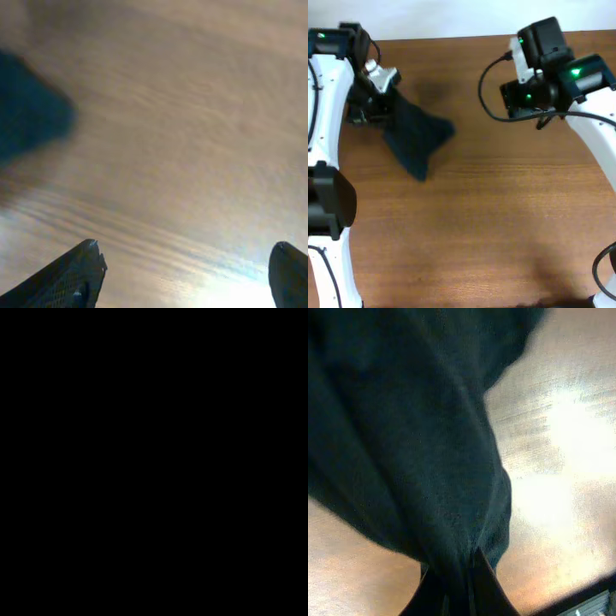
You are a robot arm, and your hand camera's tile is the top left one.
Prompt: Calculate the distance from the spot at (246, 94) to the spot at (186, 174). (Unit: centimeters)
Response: ~11.6 cm

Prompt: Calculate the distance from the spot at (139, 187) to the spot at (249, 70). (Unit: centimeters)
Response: ~18.7 cm

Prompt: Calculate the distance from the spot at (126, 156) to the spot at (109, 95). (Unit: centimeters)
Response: ~7.3 cm

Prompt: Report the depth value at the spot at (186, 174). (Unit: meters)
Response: About 0.314 m.

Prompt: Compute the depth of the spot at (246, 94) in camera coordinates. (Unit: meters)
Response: Close to 0.314 m.

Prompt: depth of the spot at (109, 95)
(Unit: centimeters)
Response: I'd estimate 32.8 cm.

